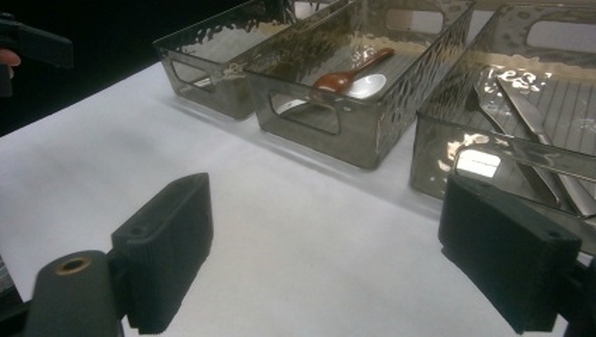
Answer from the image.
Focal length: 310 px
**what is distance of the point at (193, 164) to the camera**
approximately 33.2 cm

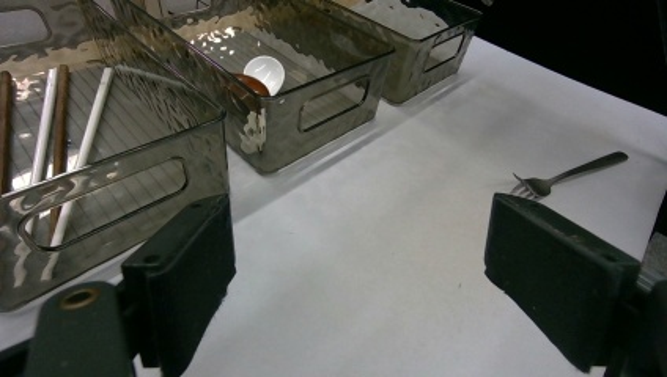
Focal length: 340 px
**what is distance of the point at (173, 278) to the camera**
approximately 6.5 cm

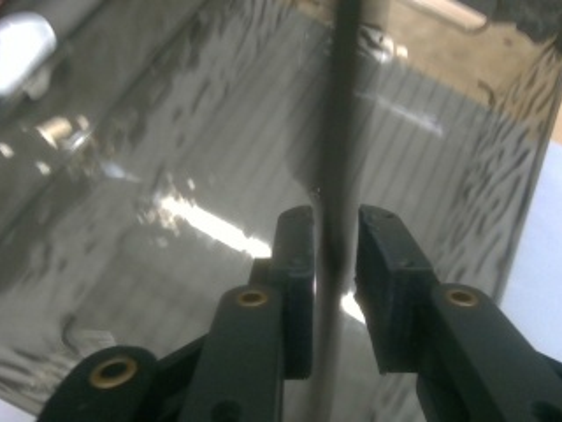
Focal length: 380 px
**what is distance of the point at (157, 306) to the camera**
approximately 18.9 cm

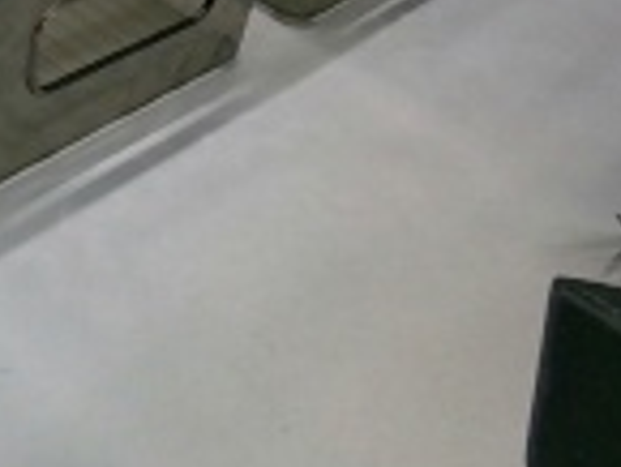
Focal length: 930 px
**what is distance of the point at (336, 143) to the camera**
approximately 34.6 cm

